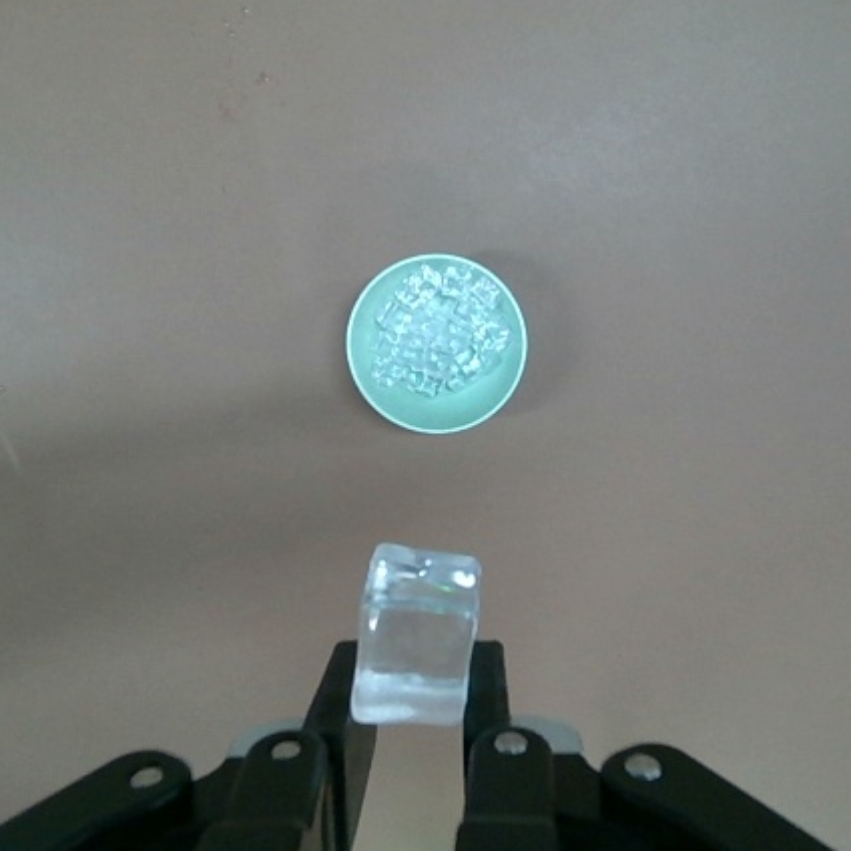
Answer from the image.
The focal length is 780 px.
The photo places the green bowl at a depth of 60 centimetres.
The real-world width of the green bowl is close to 14 centimetres.
